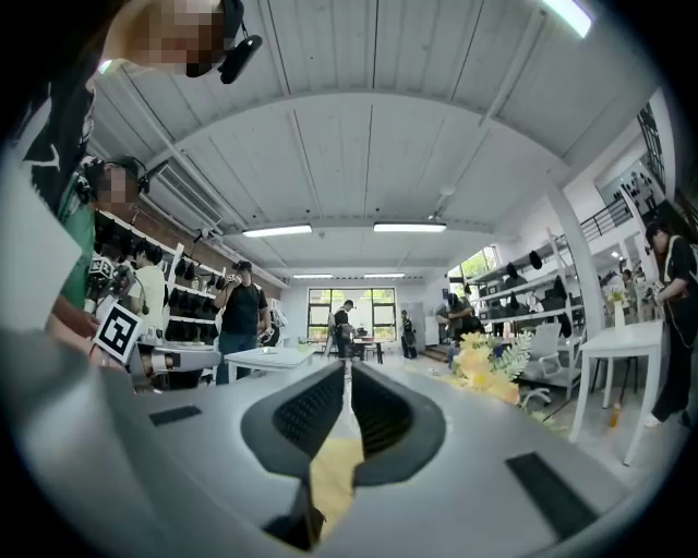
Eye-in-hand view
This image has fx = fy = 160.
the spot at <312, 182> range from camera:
2.14 m
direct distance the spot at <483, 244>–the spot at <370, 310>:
3.98 m
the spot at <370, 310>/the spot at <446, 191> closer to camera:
The spot at <446, 191>
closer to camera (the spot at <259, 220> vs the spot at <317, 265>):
The spot at <259, 220>
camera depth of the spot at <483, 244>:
3.59 m
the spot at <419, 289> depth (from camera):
5.68 m
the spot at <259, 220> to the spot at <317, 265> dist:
2.23 m
